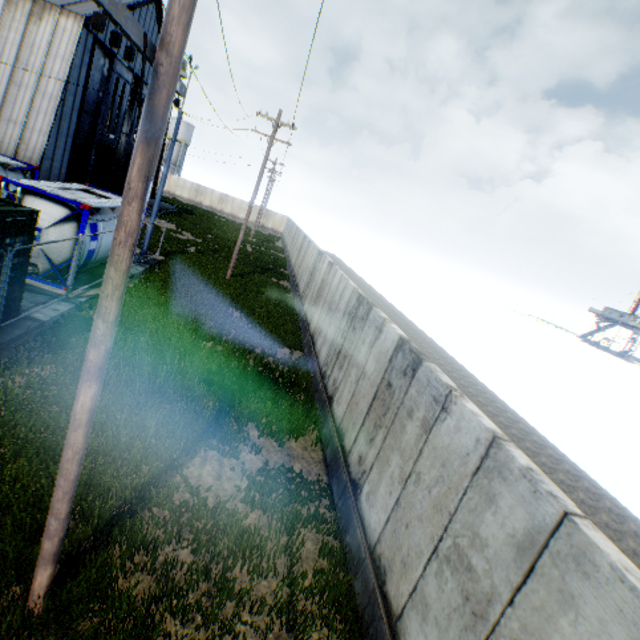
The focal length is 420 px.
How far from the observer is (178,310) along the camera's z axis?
1580cm

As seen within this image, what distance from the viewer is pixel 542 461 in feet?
53.0

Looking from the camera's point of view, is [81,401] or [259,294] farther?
[259,294]

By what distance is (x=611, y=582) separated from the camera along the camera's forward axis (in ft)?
10.5

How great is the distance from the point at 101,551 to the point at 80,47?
3088 cm

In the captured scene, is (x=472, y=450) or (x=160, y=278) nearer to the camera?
(x=472, y=450)

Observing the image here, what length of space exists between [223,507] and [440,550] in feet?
13.2

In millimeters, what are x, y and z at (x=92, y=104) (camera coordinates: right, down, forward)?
(-16852, -15895, 30311)

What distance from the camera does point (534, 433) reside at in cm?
1908

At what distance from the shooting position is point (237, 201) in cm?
7095

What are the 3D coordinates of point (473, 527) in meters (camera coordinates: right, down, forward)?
(1.65, 2.26, 4.73)

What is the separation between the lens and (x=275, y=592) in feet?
20.8

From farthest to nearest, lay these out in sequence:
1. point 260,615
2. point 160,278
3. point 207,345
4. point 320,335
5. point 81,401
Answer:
point 160,278
point 320,335
point 207,345
point 260,615
point 81,401

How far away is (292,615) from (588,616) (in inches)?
159

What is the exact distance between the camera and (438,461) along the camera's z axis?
18.9 ft

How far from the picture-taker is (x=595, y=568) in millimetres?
3354

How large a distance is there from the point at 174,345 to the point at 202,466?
496cm

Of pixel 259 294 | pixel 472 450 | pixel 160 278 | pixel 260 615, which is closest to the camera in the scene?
pixel 472 450

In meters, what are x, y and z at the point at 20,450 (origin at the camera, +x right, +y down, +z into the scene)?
(-4.91, 2.15, 6.57)

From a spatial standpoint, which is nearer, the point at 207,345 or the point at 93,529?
the point at 93,529

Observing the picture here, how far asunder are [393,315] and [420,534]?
31220 mm

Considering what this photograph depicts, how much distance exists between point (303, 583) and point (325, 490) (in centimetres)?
282

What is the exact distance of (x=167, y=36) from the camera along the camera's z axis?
3.28m
